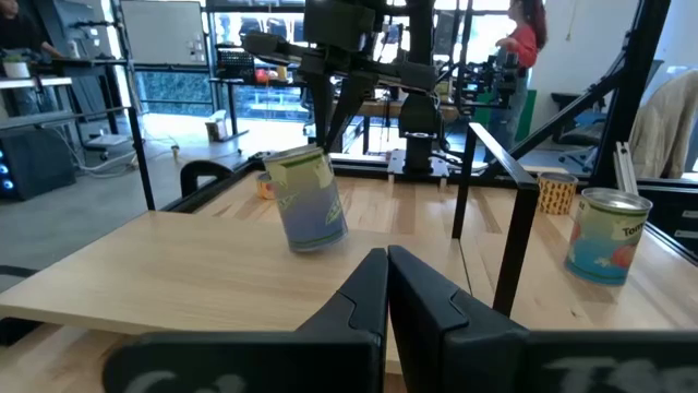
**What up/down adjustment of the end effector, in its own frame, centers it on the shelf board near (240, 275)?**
Down by 126mm.

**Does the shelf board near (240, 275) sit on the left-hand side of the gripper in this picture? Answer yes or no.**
Yes.

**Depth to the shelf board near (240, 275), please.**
Approximately 336mm.

